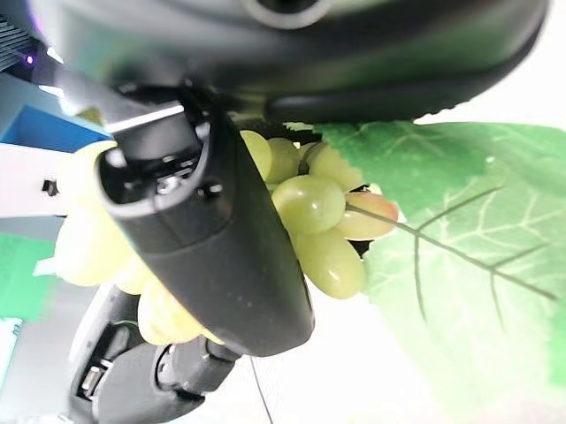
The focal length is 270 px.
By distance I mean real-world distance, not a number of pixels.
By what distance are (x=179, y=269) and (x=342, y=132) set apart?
2.39 inches

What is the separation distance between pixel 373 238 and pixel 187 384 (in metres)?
0.129

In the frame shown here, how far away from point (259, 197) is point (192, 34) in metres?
0.037

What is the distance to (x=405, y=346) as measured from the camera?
10.9 centimetres

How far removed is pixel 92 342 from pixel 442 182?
230 mm

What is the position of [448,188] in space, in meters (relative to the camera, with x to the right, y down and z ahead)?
(0.058, -0.011, 0.092)

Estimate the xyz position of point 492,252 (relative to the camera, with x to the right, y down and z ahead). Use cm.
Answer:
(7.2, 1.1, 9.1)

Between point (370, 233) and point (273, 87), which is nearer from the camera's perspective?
point (273, 87)

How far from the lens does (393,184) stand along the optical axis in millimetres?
92

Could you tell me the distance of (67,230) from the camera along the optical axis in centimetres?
8.6

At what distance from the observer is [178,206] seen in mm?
54

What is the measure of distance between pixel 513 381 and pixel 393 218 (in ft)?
0.230

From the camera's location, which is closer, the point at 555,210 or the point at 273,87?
the point at 273,87

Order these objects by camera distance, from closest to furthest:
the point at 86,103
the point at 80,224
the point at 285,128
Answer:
the point at 86,103, the point at 80,224, the point at 285,128

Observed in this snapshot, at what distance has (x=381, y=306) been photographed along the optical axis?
0.115 metres

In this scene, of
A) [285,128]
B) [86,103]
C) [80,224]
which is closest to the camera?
[86,103]

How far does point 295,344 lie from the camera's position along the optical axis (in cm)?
10.5

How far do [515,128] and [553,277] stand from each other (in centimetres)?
5.2

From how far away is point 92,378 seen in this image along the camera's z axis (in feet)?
0.595

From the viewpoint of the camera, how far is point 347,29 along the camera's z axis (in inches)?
1.60

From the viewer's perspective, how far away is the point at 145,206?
2.13 inches

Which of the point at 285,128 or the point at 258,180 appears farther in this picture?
the point at 285,128

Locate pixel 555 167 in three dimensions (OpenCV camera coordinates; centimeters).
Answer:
(9.6, -1.8, 9.2)
